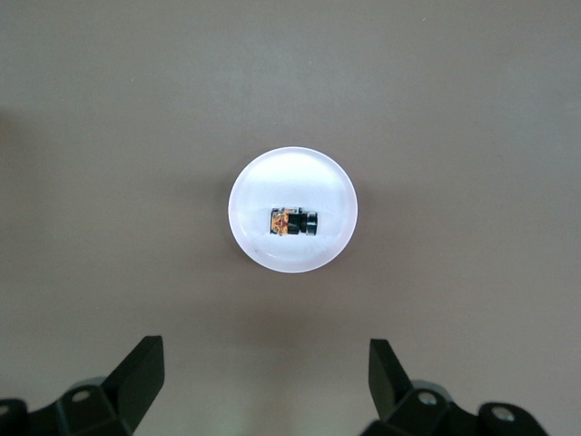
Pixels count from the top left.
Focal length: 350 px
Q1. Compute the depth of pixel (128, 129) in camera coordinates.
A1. about 48.5cm

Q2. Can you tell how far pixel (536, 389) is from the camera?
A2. about 60.1cm

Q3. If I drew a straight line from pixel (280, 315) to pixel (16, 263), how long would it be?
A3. about 40.9cm

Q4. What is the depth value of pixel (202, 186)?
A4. about 50.7cm

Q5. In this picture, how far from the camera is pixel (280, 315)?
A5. about 55.8cm

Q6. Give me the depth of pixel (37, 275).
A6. about 53.1cm

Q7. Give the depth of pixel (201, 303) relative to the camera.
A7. about 54.9cm

